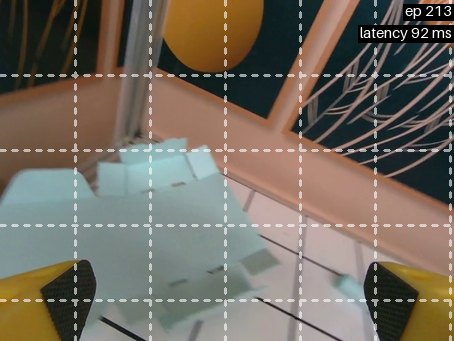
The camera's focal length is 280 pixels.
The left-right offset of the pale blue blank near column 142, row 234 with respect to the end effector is 103 mm left.
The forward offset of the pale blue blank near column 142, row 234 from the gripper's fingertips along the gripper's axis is 198 mm.
